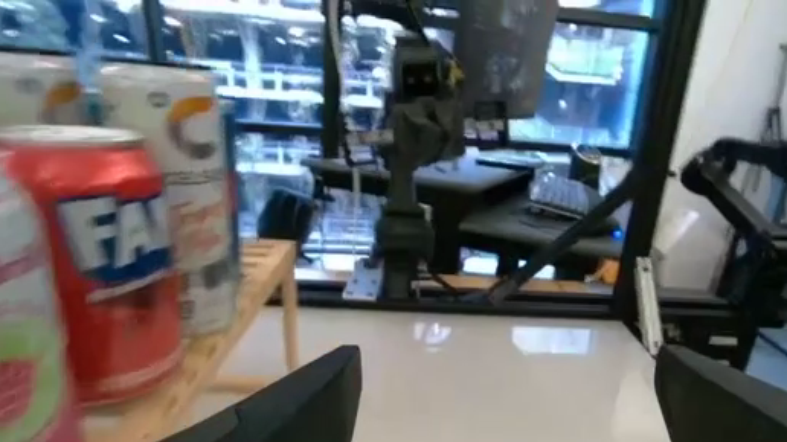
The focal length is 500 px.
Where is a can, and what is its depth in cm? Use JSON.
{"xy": [160, 98], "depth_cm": 24.6}
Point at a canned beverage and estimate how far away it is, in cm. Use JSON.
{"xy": [86, 172], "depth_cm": 19.6}
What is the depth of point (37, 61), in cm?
24.2
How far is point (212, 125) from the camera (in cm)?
26.9
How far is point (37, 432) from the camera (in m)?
0.16
